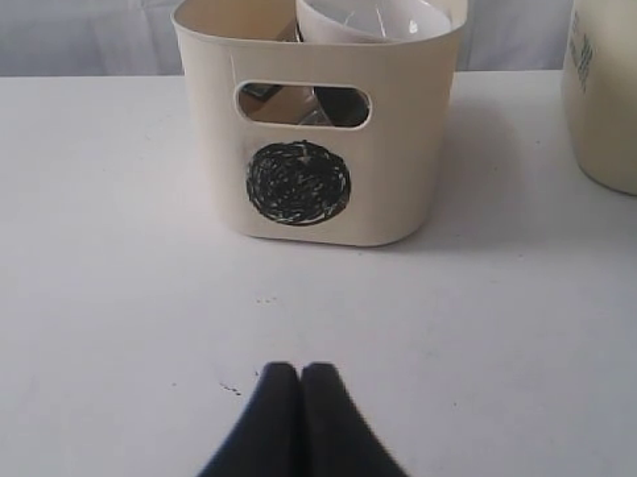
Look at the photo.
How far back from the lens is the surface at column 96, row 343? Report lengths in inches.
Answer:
About 14.3 in from the camera.
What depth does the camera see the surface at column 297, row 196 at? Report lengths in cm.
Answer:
The depth is 41.2 cm.
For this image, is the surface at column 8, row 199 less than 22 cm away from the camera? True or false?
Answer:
false
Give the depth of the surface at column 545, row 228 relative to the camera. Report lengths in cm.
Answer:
It's 46.2 cm away.
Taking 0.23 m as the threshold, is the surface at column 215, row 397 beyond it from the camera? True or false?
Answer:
true
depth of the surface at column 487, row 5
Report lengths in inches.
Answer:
The surface at column 487, row 5 sits about 28.7 in away.
